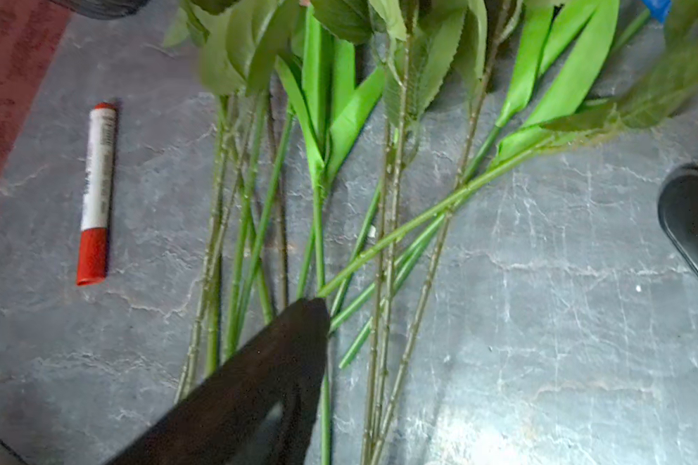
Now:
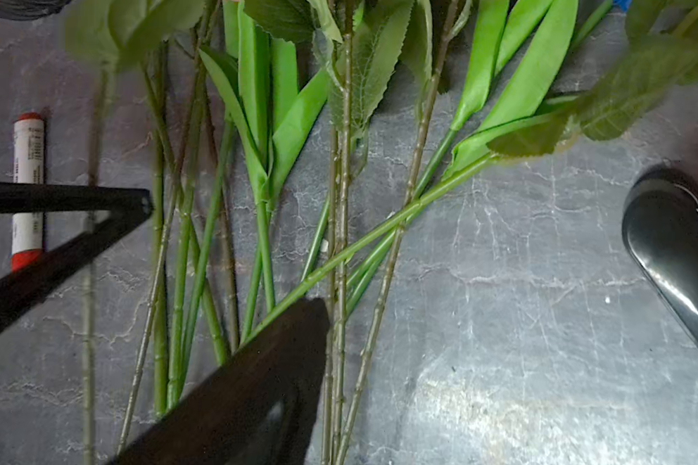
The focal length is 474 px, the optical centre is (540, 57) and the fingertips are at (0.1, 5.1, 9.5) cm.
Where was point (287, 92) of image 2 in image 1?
[345, 88]
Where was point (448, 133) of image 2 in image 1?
[492, 130]
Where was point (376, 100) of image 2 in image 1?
[431, 94]
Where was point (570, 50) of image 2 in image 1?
[609, 56]
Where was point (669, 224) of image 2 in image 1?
out of view
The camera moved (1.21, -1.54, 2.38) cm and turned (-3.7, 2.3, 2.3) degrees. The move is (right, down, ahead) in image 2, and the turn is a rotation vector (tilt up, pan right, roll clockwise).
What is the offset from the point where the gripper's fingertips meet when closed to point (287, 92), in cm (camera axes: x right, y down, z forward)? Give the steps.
Same point in image 1: (345, 88)
Lens distortion: small
With the camera's turn undone = (345, 88) rotated by (3.7, -2.3, -2.3) degrees = (324, 66)
Disparity in x = 324 - 287 = 37 px
Pixels from centre = 324 - 540 = -216 px
Depth = (focal length × move right - pixels from centre × move ahead) / disparity = (474 × 1.21 - (-216) × 2.38) / 37 = (573.54 - (-514.08)) / 37 = 1087.62 / 37 = 29.4 cm
Right of the camera ≈ -15.7 cm
Down from the camera ≈ 2.0 cm
From the fingertips = (right, down, depth) - fingertips = (-15.7, 2.0, 29.4) - (0.1, 5.1, 9.5) = (-15.8, -3.1, 19.9) cm
Would the fingertips close on that exact spot? no
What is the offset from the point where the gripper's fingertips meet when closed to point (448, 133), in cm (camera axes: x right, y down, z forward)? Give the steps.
Same point in image 1: (492, 130)
Lens distortion: small
With the camera's turn undone = (492, 130) rotated by (3.7, -2.3, -2.3) degrees = (476, 101)
Disparity in y = 101 - 133 = -32 px
Pixels from centre = 101 - 57 = 44 px
Depth = (focal length × move down - pixels from centre × move ahead) / disparity = (474 × (-1.54) - 44 × 2.38) / (-32) = (-729.96 - 104.72) / (-32) = -834.68 / (-32) = 26.1 cm
Right of the camera ≈ -5.1 cm
Down from the camera ≈ 3.9 cm
From the fingertips = (right, down, depth) - fingertips = (-5.1, 3.9, 26.1) - (0.1, 5.1, 9.5) = (-5.2, -1.2, 16.6) cm
Would the fingertips close on that exact spot? no
